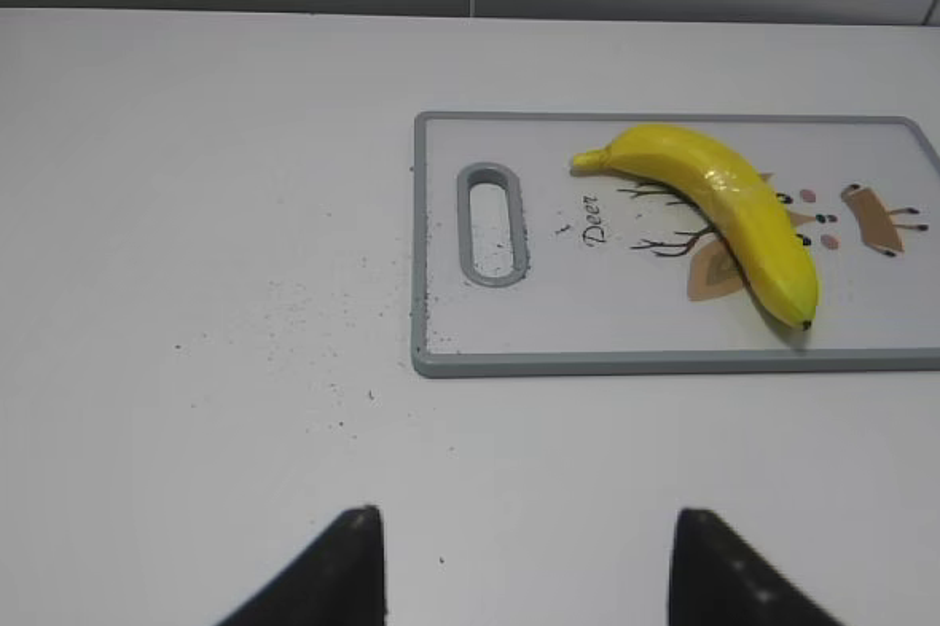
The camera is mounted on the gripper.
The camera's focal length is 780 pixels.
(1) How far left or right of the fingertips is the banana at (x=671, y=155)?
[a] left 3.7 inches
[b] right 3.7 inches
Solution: b
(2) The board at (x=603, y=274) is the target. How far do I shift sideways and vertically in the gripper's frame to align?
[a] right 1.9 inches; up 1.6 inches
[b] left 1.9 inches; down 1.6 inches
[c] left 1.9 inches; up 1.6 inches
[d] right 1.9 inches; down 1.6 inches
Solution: d
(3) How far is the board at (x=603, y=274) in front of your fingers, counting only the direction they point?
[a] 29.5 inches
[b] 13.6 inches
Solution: b
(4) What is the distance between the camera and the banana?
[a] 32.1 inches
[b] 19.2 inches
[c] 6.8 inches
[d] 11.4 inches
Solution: b
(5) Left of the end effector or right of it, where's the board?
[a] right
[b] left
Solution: a
